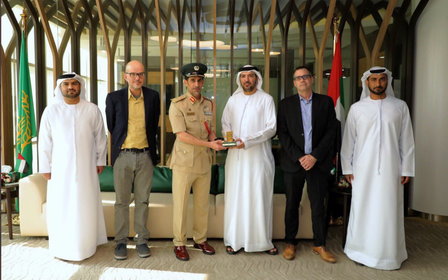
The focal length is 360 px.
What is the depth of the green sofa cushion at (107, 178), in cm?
493.8
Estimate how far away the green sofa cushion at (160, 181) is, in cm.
494.1
